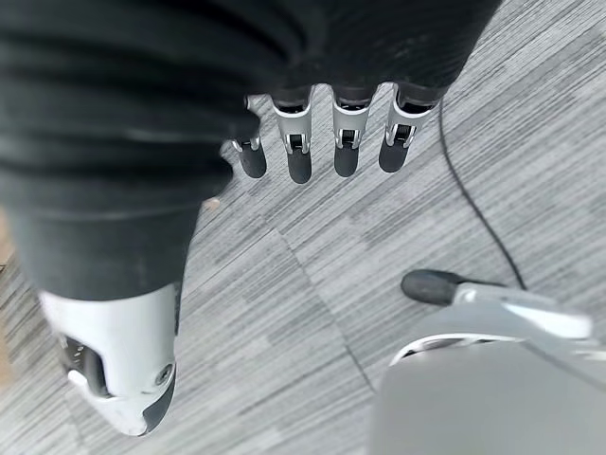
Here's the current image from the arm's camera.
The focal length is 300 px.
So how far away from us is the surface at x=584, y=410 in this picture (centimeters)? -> 14.5 cm
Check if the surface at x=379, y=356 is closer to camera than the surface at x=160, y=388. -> No
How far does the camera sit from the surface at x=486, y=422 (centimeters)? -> 16.2 cm
